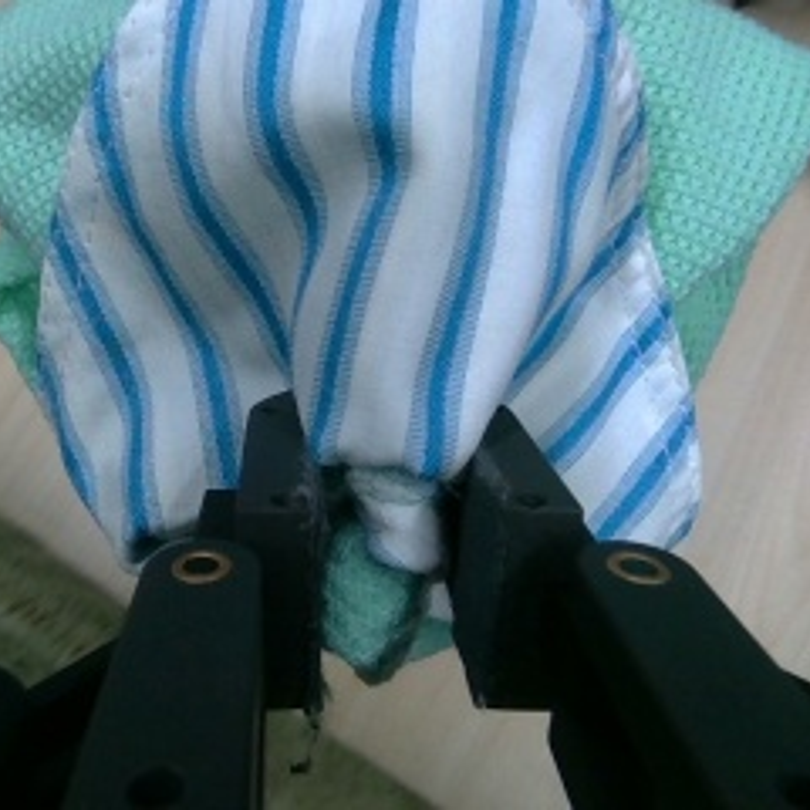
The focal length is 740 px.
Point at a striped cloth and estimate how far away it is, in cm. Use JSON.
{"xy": [352, 231], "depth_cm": 8.2}
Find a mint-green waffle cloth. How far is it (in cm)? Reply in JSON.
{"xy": [734, 86], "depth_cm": 10.1}
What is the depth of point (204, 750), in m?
0.050
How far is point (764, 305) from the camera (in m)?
0.306
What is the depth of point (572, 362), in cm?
9.8
